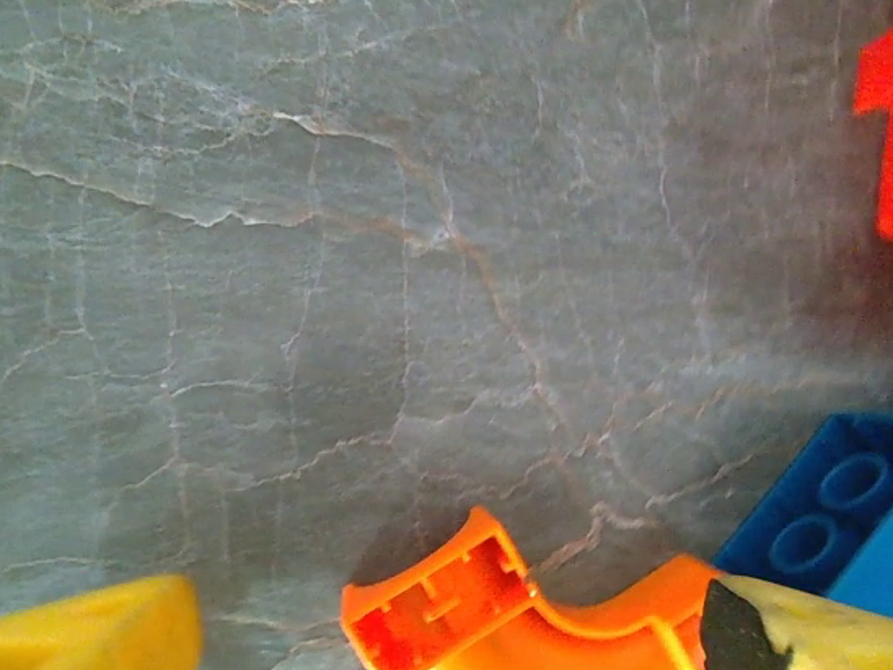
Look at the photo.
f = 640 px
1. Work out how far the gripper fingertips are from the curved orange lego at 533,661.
0.03m
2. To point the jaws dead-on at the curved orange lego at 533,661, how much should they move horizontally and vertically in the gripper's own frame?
right: 0.02m, down: 0.03m
